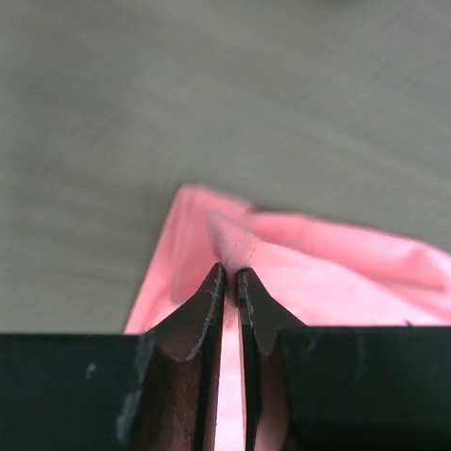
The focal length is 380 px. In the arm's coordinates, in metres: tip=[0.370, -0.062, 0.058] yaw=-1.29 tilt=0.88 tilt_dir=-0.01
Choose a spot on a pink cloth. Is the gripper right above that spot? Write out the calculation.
Pink cloth: pixel (334, 273)
Going straight down, the gripper lands at: (211, 265)
Gap right in the picture ≈ 0.069 m
Gap up in the picture ≈ -0.009 m
Picture right, in the arm's axes = (cos(yaw), sin(yaw)) = (cos(-1.29), sin(-1.29)) = (0.277, -0.961)
Picture up, in the arm's axes = (-sin(yaw), cos(yaw)) = (0.961, 0.277)
Move = gap right × picture right + gap up × picture up = 0.069 × (0.277, -0.961) + (-0.009) × (0.961, 0.277) = (0.010, -0.069) m
New position = tip + move = (0.370, -0.062) + (0.010, -0.069) = (0.380, -0.131) m
Distance to move = √(0.010² + (-0.069)²) = 0.070 m
Lined up (within 0.02 m)? 0.070 ≥ 0.02, so no
